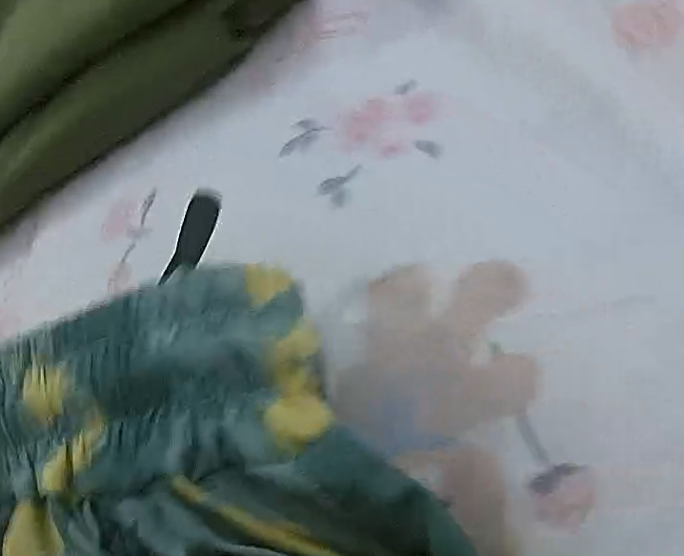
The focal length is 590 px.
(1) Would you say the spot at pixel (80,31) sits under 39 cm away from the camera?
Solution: Yep
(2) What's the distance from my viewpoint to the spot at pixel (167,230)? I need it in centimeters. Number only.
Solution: 19.0
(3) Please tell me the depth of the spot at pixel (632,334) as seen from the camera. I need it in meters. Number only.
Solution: 0.102
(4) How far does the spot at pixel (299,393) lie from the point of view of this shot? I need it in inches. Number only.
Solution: 4.5
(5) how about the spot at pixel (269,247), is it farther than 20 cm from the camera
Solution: Nope
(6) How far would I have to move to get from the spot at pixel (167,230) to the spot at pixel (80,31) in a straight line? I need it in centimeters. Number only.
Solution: 9.8
